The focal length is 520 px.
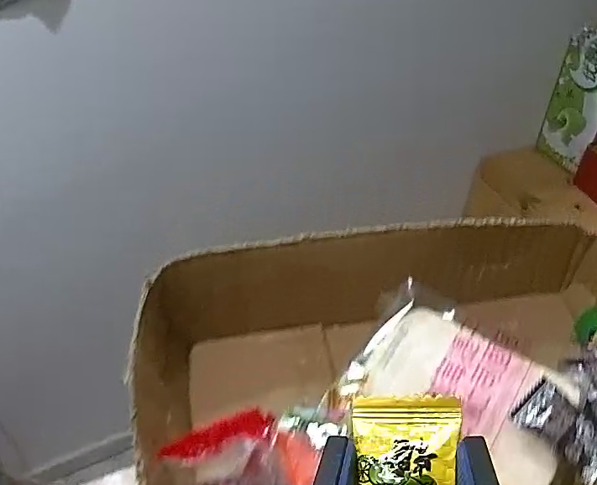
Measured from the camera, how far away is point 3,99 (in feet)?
1.52

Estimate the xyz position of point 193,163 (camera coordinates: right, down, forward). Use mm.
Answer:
(-131, -99, 624)

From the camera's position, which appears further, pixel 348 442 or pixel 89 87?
pixel 89 87

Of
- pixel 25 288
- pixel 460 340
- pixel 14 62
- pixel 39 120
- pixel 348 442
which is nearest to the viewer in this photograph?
pixel 348 442

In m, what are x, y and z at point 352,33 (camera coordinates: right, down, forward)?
(0.055, -0.258, 0.597)

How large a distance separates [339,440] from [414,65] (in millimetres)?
638

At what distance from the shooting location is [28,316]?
25.27 inches

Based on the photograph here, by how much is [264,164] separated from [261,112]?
0.07 meters

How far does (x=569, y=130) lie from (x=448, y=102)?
258 mm

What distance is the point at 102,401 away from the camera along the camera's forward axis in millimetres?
811

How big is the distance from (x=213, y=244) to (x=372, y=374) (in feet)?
1.72

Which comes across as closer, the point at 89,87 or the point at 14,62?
the point at 14,62

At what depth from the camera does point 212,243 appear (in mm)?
718

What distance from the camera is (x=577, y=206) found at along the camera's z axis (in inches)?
30.29

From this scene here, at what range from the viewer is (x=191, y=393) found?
0.852ft

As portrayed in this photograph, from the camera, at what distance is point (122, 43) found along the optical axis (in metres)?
0.49

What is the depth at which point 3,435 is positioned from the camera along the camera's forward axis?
0.74 metres
